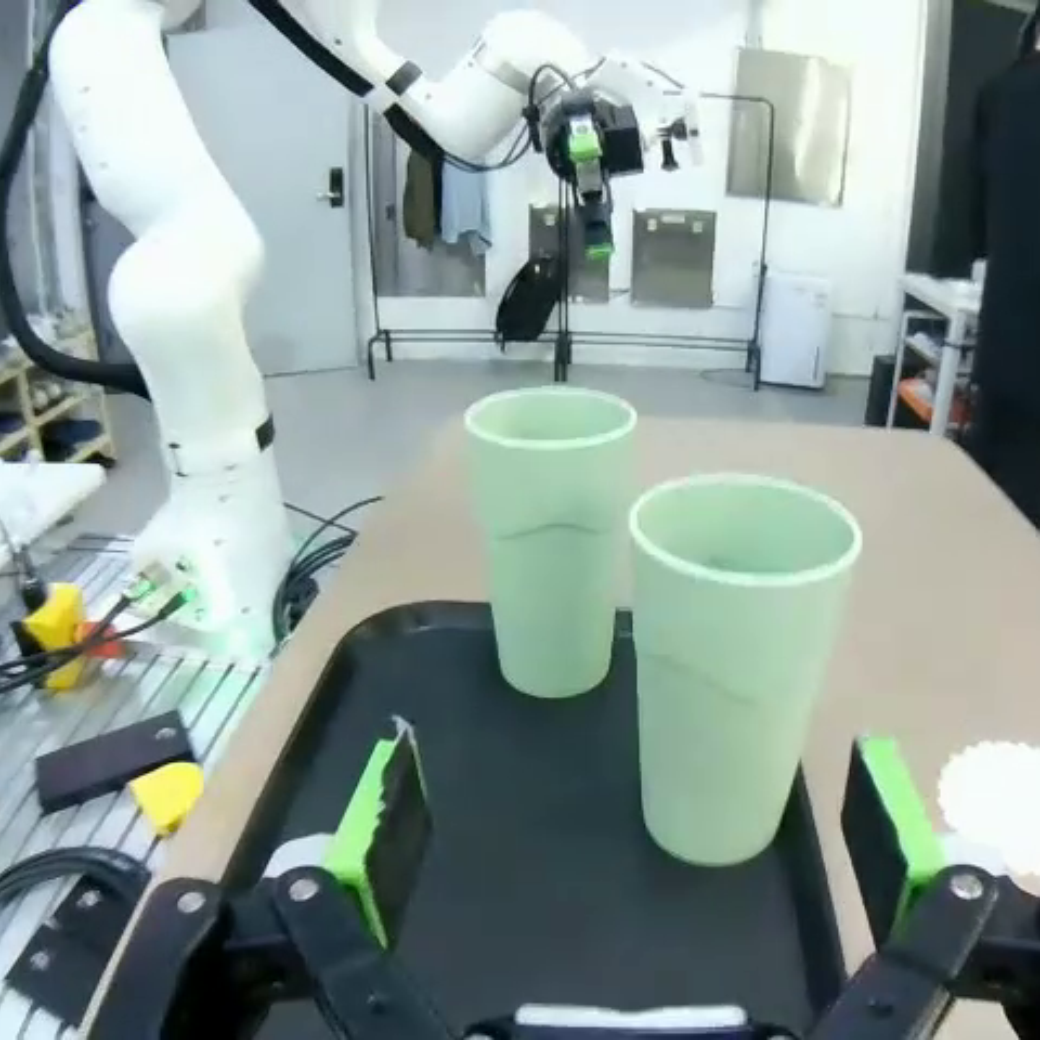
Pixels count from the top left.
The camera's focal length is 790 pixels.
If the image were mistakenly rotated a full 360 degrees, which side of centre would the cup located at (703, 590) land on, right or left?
right
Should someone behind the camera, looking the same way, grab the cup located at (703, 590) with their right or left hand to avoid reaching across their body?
right
